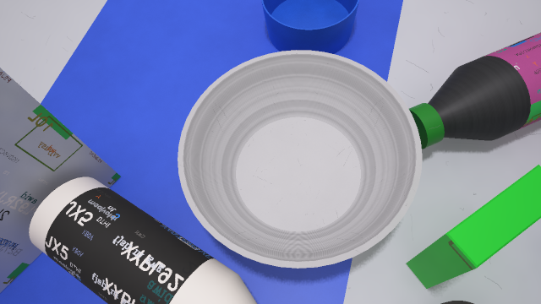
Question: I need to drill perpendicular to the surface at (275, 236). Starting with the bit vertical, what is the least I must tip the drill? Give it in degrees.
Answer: 54

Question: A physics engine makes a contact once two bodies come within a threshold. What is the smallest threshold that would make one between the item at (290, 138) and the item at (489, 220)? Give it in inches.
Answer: 0.8

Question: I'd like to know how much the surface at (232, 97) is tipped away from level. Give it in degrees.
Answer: 58

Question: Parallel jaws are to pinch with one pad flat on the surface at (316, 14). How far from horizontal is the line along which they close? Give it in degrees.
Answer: 90

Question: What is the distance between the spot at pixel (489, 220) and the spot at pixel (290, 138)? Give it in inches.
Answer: 5.9

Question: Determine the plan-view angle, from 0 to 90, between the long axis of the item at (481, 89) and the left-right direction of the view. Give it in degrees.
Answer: 23

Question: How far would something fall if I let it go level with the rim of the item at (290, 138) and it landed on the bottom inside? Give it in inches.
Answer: 1.7

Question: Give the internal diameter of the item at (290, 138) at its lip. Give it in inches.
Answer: 5.9

